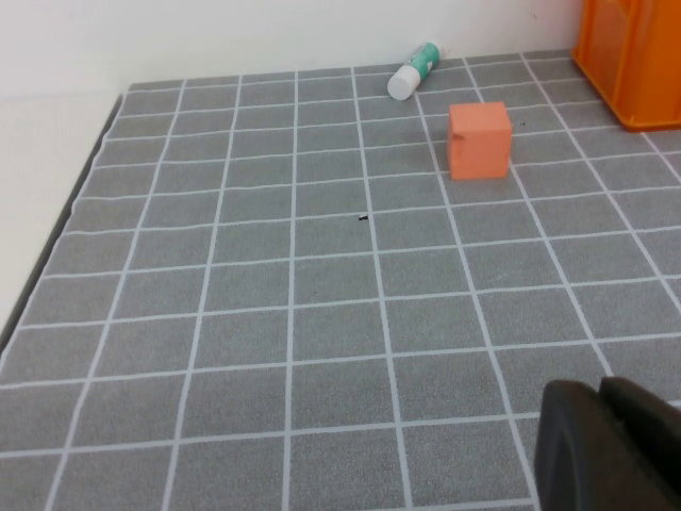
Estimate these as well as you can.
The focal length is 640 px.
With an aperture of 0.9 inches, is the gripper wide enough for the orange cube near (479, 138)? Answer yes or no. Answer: no
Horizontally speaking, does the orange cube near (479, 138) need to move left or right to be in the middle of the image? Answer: left
